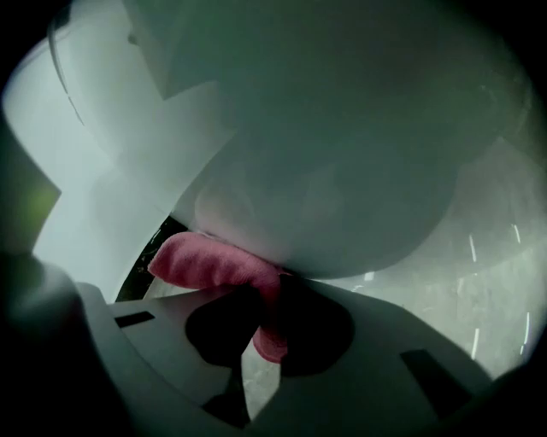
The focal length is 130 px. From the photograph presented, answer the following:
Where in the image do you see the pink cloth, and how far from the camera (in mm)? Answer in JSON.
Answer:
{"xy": [213, 261], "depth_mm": 100}

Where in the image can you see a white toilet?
(342, 171)

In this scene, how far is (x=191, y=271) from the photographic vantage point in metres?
0.099

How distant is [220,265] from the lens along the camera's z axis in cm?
10.0

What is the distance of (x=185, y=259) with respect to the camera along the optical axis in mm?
99

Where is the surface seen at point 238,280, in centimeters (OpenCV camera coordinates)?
(-2.8, 5.2, 9.5)

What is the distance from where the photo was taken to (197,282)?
0.098 meters

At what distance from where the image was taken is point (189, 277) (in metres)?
0.099

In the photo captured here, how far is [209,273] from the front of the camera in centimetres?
10.0

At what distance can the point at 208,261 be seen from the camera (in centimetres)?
10.0

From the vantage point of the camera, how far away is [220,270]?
9.9cm
